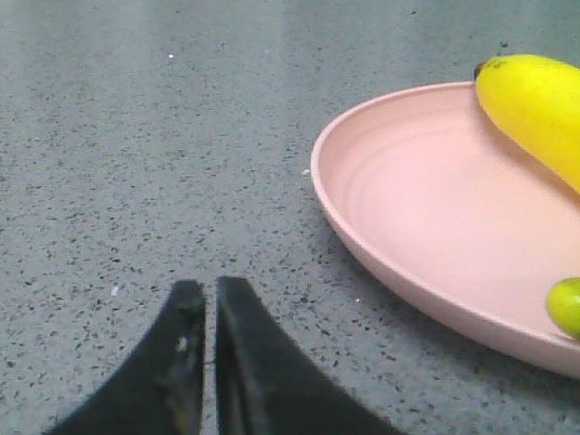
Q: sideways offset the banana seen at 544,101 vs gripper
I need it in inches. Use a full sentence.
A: The off-center distance of the banana seen at 544,101 from the gripper centerline is 5.7 inches right.
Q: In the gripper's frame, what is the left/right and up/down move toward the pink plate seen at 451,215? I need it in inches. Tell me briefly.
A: Move the gripper 4.1 inches right and 1.4 inches down.
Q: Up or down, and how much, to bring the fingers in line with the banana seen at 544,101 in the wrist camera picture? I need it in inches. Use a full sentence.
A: In the end effector frame, the vertical misalignment between the approach axis and the banana seen at 544,101 is 0.4 inches up.
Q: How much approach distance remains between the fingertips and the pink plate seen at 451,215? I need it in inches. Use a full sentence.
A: Counting only the direction the gripper points, the pink plate seen at 451,215 is ahead of the jaw tips by 5.5 inches.
